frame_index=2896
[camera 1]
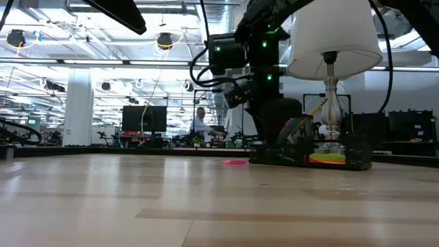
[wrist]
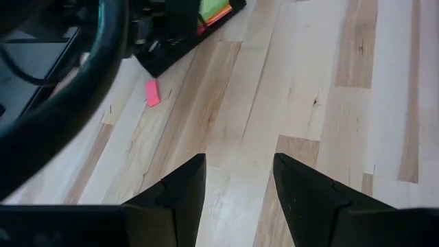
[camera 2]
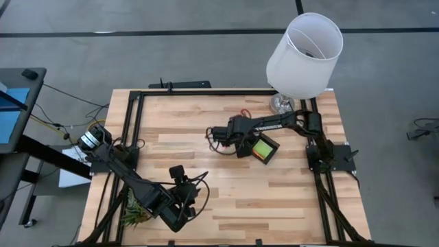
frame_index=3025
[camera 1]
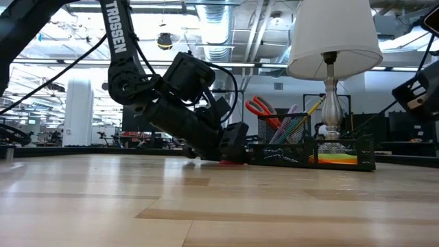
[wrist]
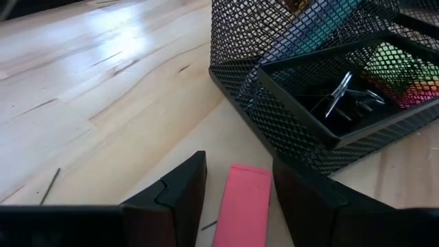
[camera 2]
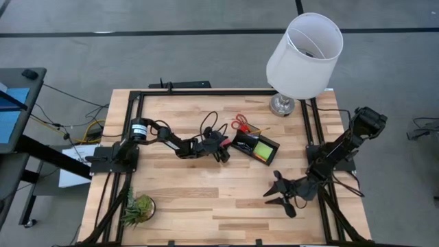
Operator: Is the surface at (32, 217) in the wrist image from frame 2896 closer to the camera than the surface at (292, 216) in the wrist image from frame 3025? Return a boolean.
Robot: true
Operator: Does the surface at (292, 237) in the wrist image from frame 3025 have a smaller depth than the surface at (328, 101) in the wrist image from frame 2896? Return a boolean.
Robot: true
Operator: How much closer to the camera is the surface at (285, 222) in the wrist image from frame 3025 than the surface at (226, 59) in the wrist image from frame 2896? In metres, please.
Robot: 0.248 m
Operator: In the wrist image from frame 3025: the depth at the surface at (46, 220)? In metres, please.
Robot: 0.035 m
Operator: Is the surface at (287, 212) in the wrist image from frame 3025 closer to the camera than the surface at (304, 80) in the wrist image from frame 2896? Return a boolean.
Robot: true
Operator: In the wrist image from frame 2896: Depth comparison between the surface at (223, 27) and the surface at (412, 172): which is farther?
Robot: the surface at (223, 27)
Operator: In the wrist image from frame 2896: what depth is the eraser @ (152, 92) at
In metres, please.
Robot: 0.366 m
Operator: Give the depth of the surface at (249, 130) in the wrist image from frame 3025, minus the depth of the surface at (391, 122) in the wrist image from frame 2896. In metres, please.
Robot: -0.096 m
